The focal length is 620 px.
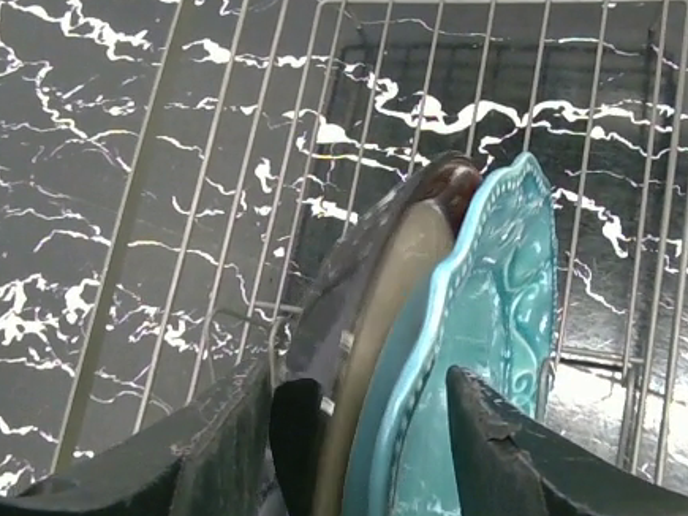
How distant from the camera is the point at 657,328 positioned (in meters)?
0.299

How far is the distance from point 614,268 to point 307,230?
0.571ft

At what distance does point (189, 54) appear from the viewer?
441mm

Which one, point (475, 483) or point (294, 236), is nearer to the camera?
point (475, 483)

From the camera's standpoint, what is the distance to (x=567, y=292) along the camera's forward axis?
0.314 meters

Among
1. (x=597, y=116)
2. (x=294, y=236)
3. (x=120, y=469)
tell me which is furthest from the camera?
(x=294, y=236)

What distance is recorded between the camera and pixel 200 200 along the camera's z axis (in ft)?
1.315

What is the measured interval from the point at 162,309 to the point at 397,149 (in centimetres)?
17.6

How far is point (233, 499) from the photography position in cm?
10.1

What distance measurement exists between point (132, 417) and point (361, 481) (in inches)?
11.01

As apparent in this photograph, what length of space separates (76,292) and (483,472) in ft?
1.213

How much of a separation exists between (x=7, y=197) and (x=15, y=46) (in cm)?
12.7

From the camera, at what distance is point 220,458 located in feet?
0.310

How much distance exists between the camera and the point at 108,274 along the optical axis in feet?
1.331

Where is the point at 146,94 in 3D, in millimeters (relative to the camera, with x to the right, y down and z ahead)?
(-137, -113, 443)

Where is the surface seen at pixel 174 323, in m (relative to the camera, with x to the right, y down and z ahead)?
(-0.104, 0.041, 0.384)

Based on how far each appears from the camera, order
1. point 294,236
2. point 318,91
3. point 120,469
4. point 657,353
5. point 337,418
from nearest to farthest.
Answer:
point 120,469 → point 337,418 → point 657,353 → point 294,236 → point 318,91

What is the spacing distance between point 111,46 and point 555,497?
0.476 meters

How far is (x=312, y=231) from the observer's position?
1.222ft

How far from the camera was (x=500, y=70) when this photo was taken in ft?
1.197

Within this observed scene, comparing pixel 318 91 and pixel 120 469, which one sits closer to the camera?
pixel 120 469

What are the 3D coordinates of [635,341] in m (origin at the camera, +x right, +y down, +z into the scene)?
(0.146, 0.042, 0.301)
